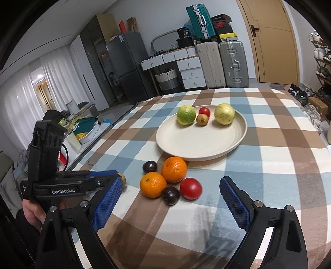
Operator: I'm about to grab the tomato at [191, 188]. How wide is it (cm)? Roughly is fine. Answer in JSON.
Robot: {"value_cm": 3}
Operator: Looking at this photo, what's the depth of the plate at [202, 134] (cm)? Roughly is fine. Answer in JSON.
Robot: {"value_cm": 27}
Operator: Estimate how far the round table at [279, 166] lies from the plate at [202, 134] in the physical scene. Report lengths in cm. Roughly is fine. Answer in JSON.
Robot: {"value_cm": 17}
